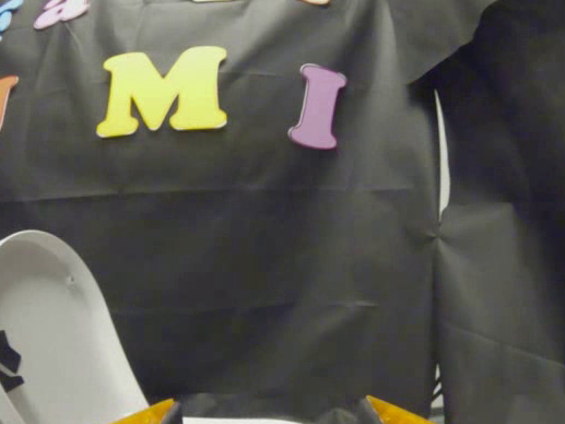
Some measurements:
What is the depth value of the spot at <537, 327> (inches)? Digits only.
22.0
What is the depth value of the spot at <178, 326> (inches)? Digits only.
40.0
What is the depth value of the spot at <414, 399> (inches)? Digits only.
36.6
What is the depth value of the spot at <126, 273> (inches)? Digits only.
38.8
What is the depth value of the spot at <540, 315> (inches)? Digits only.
21.9
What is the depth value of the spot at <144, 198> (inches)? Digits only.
39.3
